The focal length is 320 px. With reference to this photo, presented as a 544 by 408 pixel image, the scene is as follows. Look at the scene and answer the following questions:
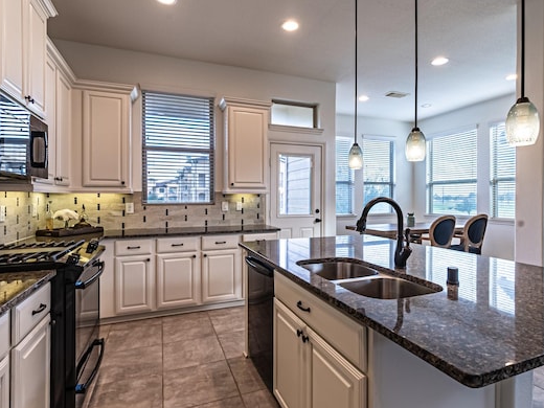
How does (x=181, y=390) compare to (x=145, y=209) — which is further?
(x=145, y=209)

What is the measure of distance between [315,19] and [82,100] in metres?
2.48

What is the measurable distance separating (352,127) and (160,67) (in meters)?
3.94

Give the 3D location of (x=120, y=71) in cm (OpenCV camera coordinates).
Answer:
(-173, -153, 385)

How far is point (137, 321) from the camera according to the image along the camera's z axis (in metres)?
3.51

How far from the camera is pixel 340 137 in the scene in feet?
21.1

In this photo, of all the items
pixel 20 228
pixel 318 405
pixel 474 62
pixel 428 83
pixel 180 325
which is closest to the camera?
pixel 318 405

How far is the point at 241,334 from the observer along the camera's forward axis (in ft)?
10.2

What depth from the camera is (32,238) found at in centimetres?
298

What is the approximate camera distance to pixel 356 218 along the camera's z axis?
644 cm

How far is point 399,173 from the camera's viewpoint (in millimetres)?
6966

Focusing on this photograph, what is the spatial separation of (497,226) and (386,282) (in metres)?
5.03

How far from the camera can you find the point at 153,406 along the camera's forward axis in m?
2.07

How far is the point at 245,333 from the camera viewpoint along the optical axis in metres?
2.70

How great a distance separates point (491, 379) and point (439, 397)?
1.71 ft

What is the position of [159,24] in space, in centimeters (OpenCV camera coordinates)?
(-110, -178, 327)

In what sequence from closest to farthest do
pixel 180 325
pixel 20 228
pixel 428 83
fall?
pixel 20 228 → pixel 180 325 → pixel 428 83

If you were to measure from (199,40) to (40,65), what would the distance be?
65.6 inches

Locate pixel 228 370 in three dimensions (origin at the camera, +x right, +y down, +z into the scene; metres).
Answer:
(-0.32, 1.26, 2.45)

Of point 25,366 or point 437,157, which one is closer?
point 25,366

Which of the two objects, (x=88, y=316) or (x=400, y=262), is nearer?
(x=400, y=262)

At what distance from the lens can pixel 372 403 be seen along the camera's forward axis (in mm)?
1038

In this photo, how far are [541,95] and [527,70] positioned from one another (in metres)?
0.28
